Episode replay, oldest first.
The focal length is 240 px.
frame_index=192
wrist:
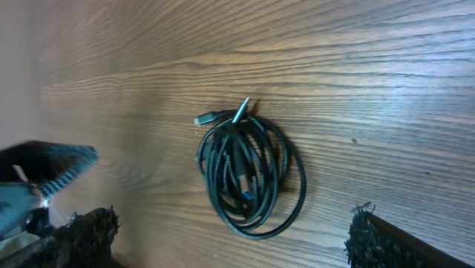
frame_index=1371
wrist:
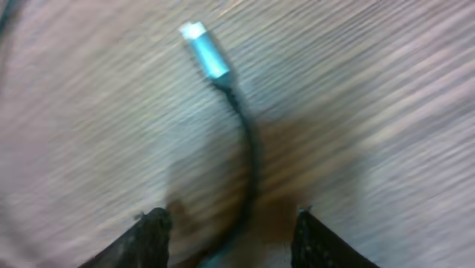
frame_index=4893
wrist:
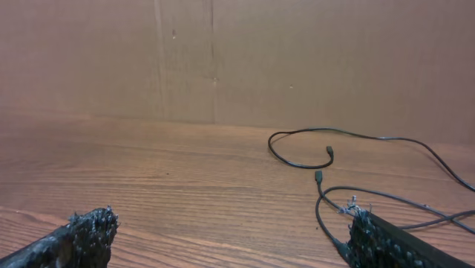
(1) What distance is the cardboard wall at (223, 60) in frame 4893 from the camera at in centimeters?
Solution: 59 cm from the camera.
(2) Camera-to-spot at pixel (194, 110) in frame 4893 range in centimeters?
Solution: It's roughly 66 cm from the lens.
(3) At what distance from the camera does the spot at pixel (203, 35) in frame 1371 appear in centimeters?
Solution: Close to 10 cm.
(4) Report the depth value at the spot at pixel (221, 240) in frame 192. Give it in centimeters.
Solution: It's 29 cm away.
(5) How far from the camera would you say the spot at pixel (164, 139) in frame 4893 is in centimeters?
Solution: About 57 cm.
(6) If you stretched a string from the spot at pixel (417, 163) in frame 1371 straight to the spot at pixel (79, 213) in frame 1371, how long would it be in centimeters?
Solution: Just about 15 cm.
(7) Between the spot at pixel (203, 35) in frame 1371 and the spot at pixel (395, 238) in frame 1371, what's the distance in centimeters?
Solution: About 11 cm apart.
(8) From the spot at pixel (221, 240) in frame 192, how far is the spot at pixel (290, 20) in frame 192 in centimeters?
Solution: Looks like 25 cm.
